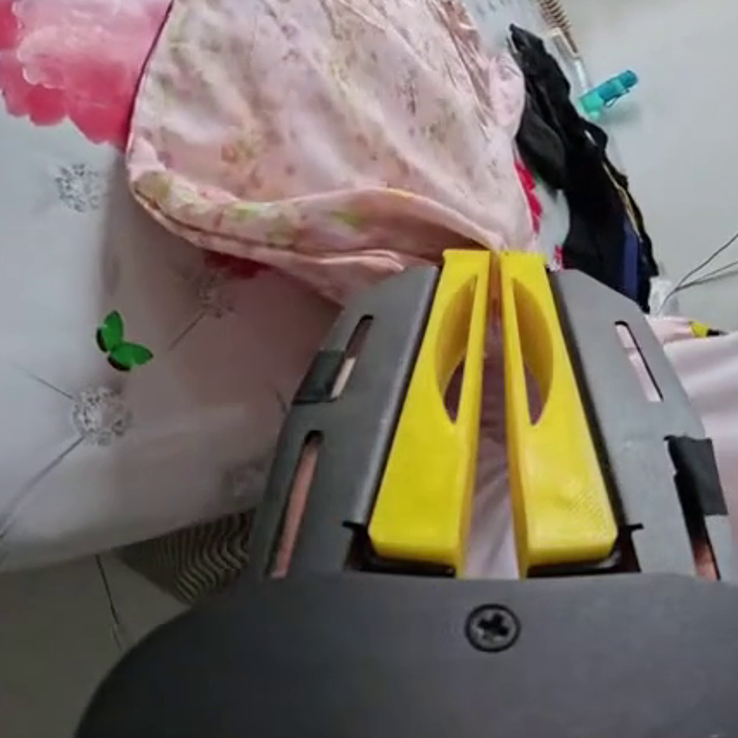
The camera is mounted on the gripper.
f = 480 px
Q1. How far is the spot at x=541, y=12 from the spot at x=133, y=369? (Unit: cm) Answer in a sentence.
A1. The vector from the spot at x=541, y=12 to the spot at x=133, y=369 has a length of 183.0 centimetres.

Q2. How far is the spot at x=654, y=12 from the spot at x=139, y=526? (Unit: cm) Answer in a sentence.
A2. The vector from the spot at x=654, y=12 to the spot at x=139, y=526 has a length of 208.3 centimetres.

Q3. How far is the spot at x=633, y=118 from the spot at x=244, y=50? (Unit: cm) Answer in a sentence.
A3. The vector from the spot at x=633, y=118 to the spot at x=244, y=50 has a length of 165.5 centimetres.

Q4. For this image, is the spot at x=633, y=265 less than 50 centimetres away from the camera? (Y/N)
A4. N

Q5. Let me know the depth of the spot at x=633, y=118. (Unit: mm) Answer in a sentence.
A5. Seen from the camera, the spot at x=633, y=118 lies at a depth of 1421 millimetres.

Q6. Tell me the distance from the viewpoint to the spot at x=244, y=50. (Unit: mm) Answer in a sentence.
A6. The camera is separated from the spot at x=244, y=50 by 331 millimetres.

